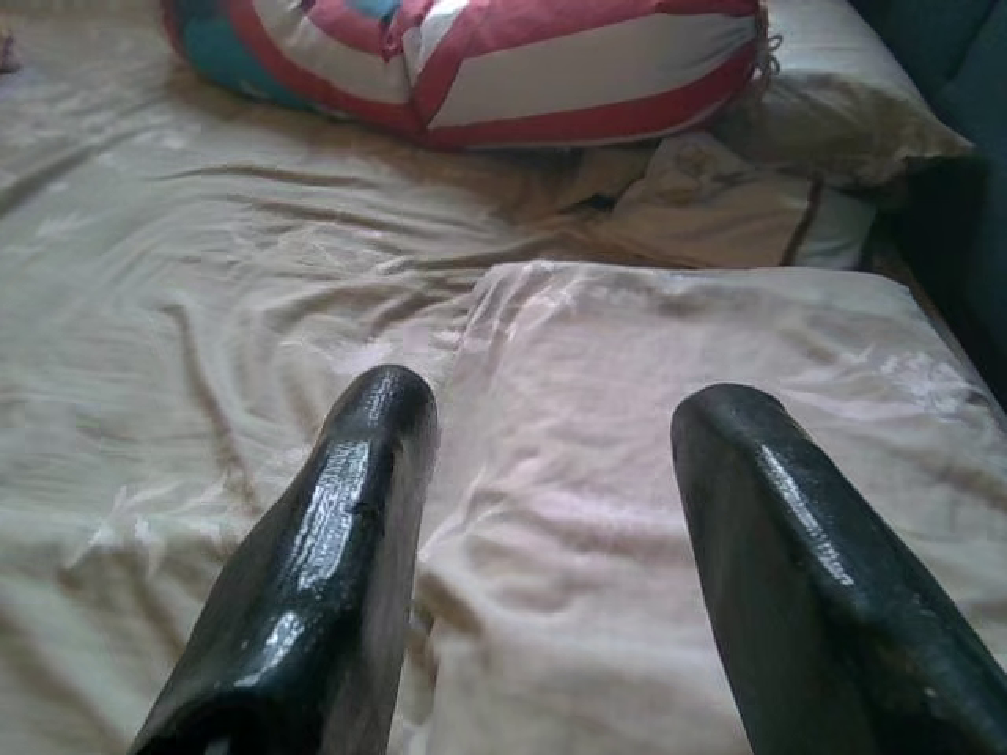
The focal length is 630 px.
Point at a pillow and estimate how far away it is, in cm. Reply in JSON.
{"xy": [841, 117], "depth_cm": 71.0}
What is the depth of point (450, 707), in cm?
29.5
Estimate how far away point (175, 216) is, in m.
0.72
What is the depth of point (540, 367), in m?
0.47
